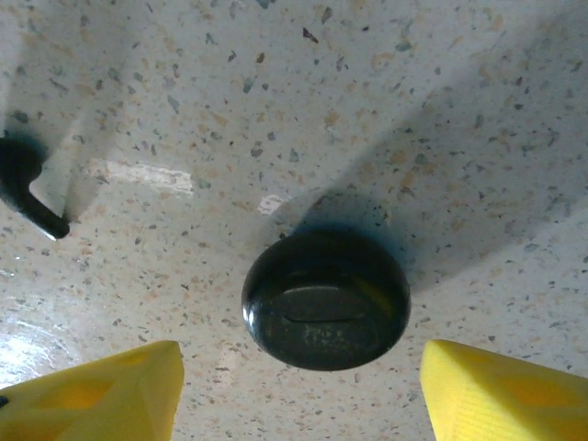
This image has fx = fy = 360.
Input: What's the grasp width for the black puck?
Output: Probably around 4.7 cm.
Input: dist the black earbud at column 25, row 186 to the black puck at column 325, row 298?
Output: Around 8.6 cm.
